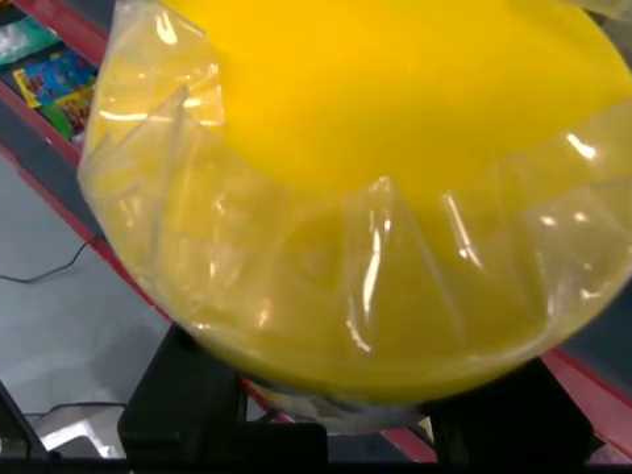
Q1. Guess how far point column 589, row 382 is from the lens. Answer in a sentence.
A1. The distance from the camera to point column 589, row 382 is 0.33 m.

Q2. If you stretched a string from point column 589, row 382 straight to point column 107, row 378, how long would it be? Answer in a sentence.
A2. The actual distance between point column 589, row 382 and point column 107, row 378 is close to 1.18 m.

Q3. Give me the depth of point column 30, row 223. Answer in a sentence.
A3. From where the picture was taken, point column 30, row 223 is about 1.33 m away.

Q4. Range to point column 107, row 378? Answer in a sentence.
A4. The image puts point column 107, row 378 at a depth of 1.17 m.

